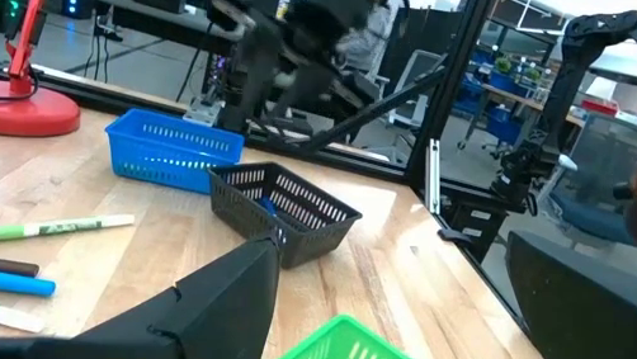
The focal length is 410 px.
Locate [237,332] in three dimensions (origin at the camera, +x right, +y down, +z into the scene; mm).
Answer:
(-15, 29, 80)

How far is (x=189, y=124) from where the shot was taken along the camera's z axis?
60.5cm

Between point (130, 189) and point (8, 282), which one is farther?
point (130, 189)

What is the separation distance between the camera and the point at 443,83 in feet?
2.42

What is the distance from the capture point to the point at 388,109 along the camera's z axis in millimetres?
742

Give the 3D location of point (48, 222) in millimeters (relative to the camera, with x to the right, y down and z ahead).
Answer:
(-236, 38, 380)

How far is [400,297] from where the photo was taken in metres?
0.44

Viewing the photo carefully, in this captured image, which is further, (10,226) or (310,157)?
(310,157)

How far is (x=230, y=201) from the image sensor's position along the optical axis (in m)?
0.46

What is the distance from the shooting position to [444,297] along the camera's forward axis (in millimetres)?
464

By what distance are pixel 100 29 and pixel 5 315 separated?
1.05m

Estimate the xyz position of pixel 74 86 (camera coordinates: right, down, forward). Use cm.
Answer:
(-41.2, -15.7, 72.5)

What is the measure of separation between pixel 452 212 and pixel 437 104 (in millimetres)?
226

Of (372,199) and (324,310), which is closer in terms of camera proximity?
(324,310)

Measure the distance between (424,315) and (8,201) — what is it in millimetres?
419

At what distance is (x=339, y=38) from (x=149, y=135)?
1.107ft

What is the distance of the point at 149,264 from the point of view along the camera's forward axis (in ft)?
1.25

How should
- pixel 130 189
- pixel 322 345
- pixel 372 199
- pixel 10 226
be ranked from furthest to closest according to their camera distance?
pixel 372 199 → pixel 130 189 → pixel 10 226 → pixel 322 345

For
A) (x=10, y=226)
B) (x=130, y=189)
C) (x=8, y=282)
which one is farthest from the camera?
(x=130, y=189)

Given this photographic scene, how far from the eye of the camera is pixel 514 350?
0.41 meters

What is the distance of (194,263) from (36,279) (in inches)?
4.85

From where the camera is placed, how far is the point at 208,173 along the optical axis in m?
0.47

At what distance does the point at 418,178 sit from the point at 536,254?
719mm
